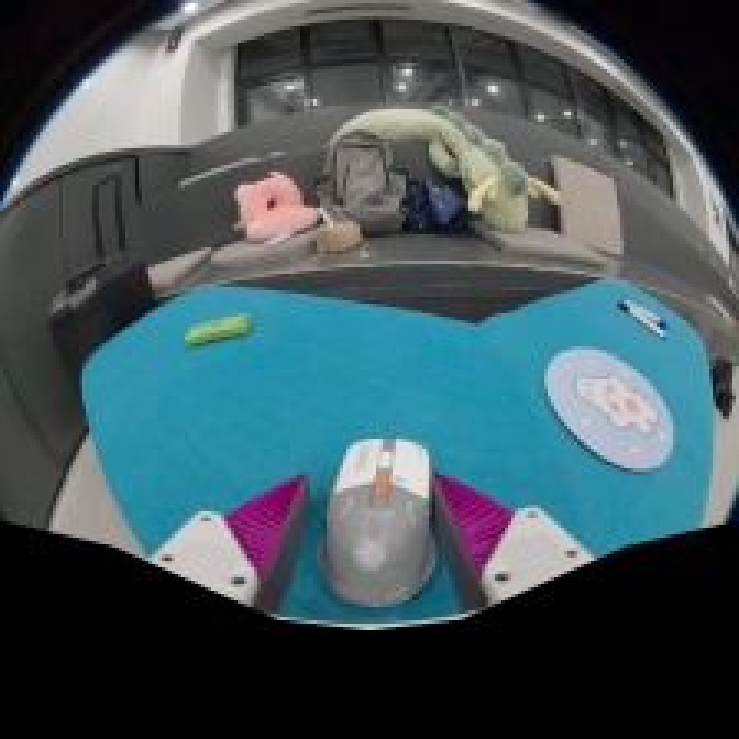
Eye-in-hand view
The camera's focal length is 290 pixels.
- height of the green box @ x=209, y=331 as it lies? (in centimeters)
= 2.3
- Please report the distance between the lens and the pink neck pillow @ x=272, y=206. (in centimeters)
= 101.2
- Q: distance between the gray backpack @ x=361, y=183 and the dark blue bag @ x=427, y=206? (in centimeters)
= 26.0
